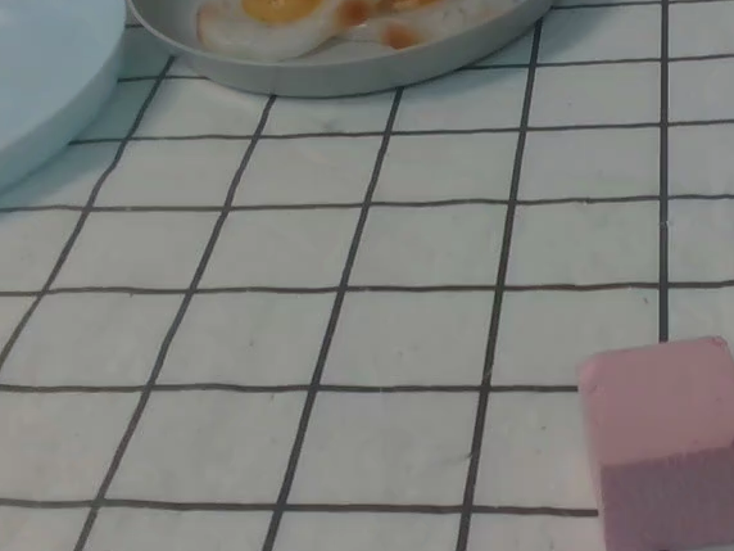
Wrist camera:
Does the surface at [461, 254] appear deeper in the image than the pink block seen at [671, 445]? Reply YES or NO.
YES.
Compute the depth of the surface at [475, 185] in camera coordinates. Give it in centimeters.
Approximately 37 cm.
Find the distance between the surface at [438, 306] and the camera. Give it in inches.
Approximately 13 in.
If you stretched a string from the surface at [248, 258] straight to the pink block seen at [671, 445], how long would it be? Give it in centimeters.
Approximately 17 cm.
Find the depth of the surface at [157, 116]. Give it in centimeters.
Approximately 44 cm.
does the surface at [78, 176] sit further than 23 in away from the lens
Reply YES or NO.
NO.
